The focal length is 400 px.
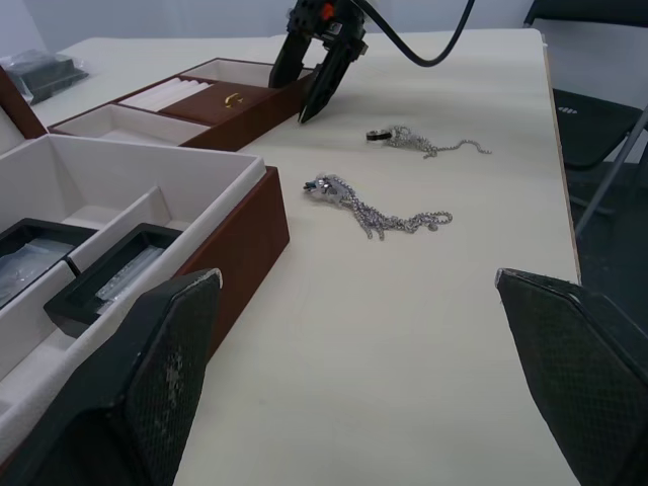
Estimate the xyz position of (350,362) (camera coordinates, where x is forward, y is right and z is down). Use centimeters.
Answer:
(17.4, 1.2, 5.3)

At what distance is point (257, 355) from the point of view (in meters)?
0.181

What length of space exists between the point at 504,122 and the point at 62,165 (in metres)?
0.340

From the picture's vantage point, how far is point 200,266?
167 millimetres

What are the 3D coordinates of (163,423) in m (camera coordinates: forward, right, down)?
(0.067, -0.027, 0.031)

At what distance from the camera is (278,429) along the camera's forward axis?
0.505 ft

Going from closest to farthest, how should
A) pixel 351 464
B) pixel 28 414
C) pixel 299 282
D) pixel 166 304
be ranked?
pixel 166 304 → pixel 28 414 → pixel 351 464 → pixel 299 282

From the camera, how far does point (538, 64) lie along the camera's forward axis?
17.18 inches

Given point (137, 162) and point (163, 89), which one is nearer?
point (137, 162)

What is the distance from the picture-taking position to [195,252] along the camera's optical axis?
0.542 feet

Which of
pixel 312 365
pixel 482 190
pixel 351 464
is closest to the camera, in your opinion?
pixel 351 464

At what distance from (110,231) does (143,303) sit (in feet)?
0.560

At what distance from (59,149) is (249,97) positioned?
0.161 meters

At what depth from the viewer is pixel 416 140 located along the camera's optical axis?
325 millimetres

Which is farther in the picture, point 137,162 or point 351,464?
point 137,162

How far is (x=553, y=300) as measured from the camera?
7.7 centimetres

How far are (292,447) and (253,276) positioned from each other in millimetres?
87

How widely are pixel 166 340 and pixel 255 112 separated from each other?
12.24 inches

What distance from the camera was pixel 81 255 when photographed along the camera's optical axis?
0.209m

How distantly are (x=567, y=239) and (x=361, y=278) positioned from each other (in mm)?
117

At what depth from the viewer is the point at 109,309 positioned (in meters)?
0.134

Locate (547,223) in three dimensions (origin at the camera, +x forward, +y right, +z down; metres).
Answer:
(0.232, 0.131, -0.010)
